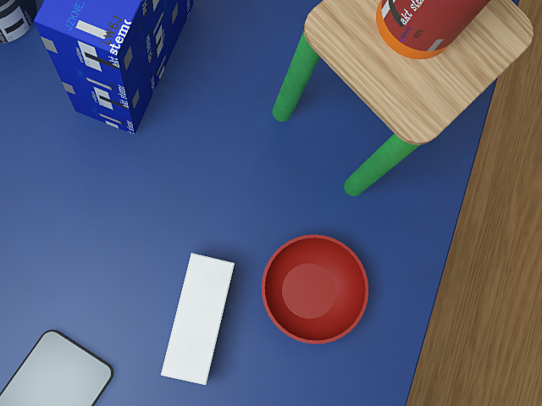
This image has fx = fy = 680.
**Question:** Estimate the distance from the camera to the block at pixel (197,319).
a. 58.7 cm b. 107.2 cm
**Answer:** a. 58.7 cm

**Question:** Quick one: depth of the bowl at pixel (314,289)?
a. 25.3 cm b. 40.7 cm c. 65.4 cm
**Answer:** c. 65.4 cm

**Question:** Would you say the spot at pixel (130,193) sits under 30 cm away from the camera?
a. No b. Yes
**Answer:** a. No

